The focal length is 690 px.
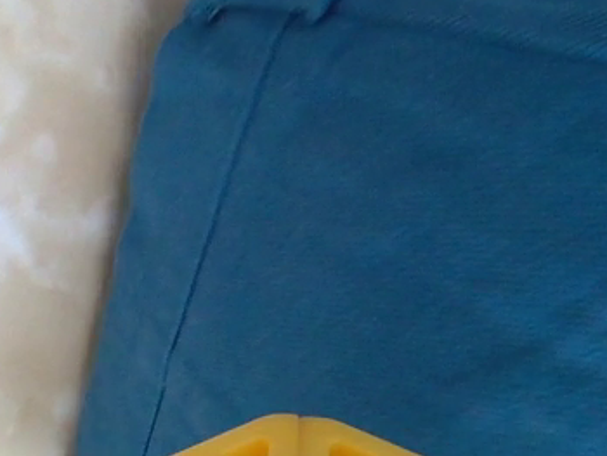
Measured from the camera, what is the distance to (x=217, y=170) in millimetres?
163

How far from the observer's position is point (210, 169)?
0.541ft

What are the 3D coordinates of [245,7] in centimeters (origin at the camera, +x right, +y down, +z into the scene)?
(-1.4, -5.3, 16.3)

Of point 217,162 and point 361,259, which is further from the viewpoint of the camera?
point 217,162

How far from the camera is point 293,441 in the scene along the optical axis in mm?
83

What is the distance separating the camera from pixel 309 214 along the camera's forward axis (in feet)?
0.481

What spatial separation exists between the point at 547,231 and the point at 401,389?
4.0cm

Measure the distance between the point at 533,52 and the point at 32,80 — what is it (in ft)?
0.424

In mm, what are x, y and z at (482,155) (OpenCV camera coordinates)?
(33, -13, 125)

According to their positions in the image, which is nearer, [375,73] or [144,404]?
[375,73]

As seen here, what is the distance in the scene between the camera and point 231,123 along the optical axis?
6.32 inches

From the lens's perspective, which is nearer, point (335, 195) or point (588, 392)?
point (588, 392)

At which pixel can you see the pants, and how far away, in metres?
(498,248), 0.122 metres

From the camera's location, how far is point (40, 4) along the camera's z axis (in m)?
0.177

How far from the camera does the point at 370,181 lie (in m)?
0.139

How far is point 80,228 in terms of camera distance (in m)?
0.204

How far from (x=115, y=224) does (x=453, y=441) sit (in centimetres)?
13.1

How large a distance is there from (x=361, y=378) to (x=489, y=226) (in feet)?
0.127
